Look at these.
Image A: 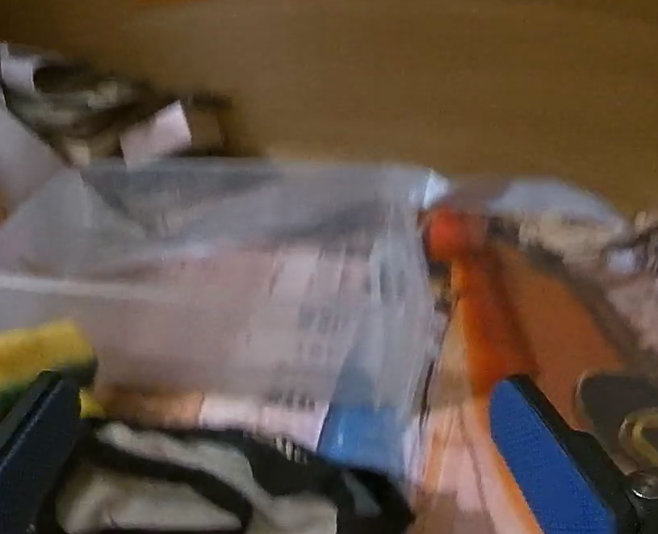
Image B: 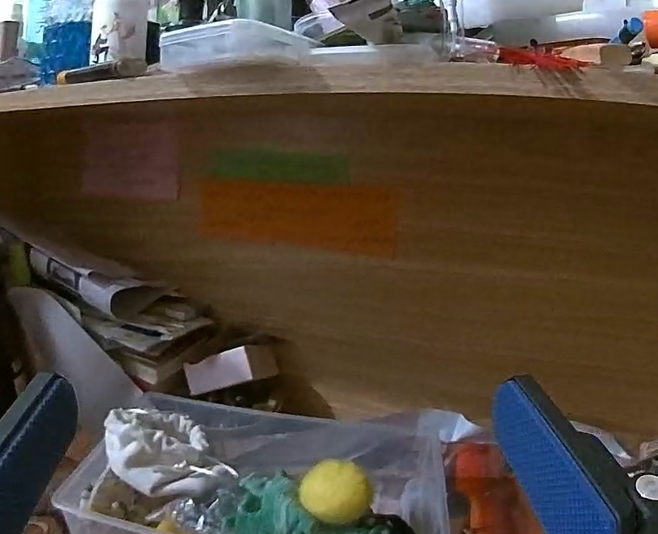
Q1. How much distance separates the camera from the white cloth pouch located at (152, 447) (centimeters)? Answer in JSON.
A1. {"answer_cm": 32.8}

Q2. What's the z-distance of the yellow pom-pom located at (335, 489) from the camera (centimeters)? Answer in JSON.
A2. {"answer_cm": 29.9}

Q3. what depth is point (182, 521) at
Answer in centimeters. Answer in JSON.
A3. {"answer_cm": 29.6}

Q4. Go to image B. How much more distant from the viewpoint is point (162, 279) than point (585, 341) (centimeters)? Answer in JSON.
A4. {"answer_cm": 12.7}

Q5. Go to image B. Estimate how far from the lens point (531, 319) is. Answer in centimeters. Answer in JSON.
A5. {"answer_cm": 44.0}

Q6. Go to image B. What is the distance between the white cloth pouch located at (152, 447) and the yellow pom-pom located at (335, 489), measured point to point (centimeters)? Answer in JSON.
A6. {"answer_cm": 13.5}

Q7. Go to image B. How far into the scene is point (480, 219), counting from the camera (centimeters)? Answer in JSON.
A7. {"answer_cm": 43.5}

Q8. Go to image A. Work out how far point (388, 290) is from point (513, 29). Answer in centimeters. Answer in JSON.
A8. {"answer_cm": 23.8}

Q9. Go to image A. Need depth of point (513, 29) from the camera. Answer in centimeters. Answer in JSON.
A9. {"answer_cm": 35.5}

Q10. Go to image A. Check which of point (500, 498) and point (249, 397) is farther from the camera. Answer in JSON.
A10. {"answer": "point (249, 397)"}

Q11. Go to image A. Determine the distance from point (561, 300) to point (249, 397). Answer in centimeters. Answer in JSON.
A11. {"answer_cm": 23.8}

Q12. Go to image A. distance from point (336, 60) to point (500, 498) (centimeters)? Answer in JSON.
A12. {"answer_cm": 35.9}

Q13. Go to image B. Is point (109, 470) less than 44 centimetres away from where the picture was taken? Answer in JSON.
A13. {"answer": true}

